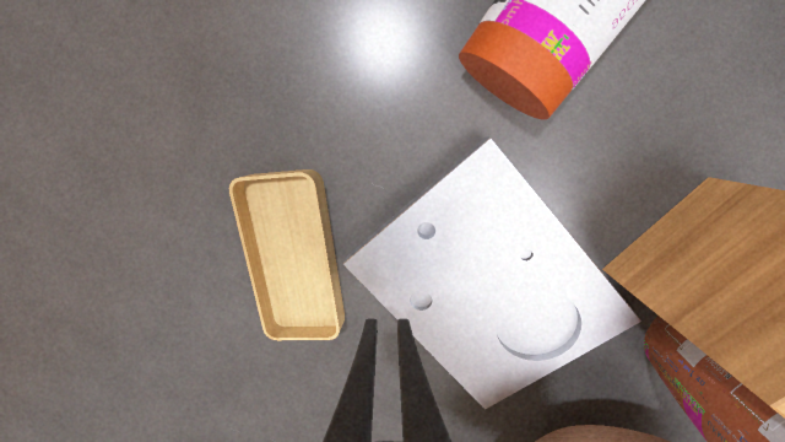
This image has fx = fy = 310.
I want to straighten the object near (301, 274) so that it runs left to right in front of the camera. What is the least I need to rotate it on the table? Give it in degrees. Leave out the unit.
84
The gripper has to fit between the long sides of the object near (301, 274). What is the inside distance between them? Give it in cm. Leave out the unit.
5.4
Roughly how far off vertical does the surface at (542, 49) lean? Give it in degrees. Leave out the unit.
87
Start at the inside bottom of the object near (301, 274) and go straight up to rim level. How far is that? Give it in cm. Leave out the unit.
1.3
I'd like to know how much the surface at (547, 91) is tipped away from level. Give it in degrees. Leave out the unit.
32
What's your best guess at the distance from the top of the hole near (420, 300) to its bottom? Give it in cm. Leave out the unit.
0.4
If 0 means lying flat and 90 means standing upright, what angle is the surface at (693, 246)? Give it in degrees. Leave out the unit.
90
